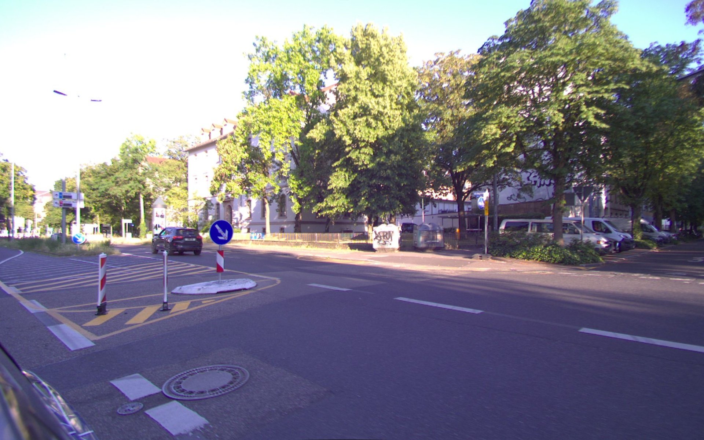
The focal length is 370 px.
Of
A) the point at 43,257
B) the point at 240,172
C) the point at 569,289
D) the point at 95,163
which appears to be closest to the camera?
the point at 569,289

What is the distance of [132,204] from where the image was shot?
5172cm

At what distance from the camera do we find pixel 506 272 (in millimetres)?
14392

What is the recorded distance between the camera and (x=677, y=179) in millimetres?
35194

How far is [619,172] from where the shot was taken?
26.4 m

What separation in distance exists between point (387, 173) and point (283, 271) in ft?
37.8

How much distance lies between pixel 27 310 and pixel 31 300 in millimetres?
1307

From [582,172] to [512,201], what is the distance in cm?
2316

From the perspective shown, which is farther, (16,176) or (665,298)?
(16,176)

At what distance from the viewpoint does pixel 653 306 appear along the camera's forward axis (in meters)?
7.06

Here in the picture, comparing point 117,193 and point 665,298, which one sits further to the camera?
point 117,193

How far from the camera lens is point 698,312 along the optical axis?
6.46 metres

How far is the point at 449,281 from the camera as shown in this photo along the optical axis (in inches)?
449

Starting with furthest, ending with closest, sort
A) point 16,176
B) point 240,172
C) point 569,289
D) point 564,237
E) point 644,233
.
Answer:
point 16,176 > point 240,172 > point 644,233 > point 564,237 > point 569,289

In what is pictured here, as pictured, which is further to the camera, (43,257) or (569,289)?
(43,257)

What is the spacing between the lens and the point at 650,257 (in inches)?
847

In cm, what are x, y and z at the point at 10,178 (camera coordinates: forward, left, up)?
(4025, 3692, 436)

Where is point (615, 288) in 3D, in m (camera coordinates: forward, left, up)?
(9.50, -6.97, -1.77)

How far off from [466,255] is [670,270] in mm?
9072

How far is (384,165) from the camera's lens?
2301 centimetres

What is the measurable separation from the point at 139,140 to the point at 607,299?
3397 inches

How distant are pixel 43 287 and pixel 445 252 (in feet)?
62.8

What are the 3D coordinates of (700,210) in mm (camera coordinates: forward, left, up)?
(47589, -46030, 1006)
